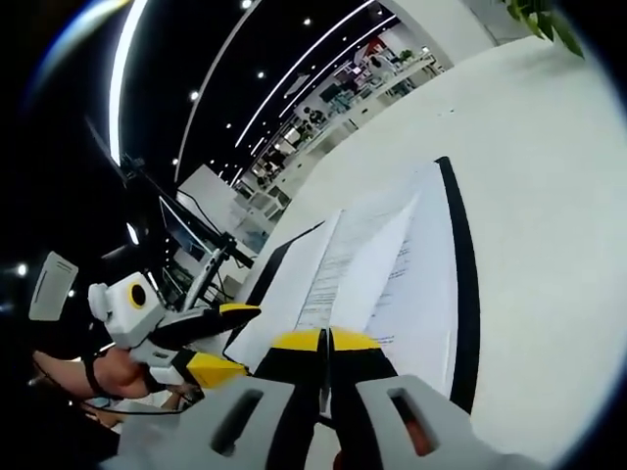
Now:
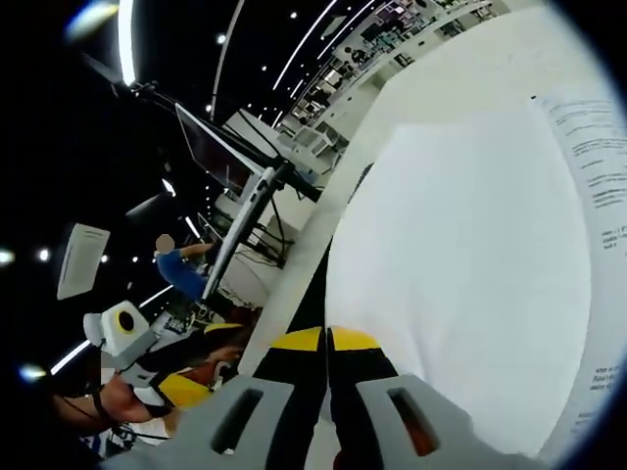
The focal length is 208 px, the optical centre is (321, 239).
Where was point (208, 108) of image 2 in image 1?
[174, 161]
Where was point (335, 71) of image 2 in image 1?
[295, 130]
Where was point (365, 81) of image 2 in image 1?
[315, 148]
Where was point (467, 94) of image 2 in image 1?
[331, 200]
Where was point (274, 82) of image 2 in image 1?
[237, 139]
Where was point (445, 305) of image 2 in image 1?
[269, 317]
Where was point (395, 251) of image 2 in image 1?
[266, 299]
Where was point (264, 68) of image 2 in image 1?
[228, 125]
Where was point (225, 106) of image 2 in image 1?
[190, 161]
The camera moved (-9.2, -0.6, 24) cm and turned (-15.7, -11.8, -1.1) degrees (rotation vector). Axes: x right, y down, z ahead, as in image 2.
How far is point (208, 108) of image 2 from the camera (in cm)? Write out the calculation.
In image 1: (174, 161)
Lens distortion: too large to triangulate
Depth by eye ≈ 288.0 cm
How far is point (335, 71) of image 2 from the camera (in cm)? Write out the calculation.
In image 1: (295, 130)
Lens distortion: too large to triangulate
Depth by eye ≈ 390.8 cm
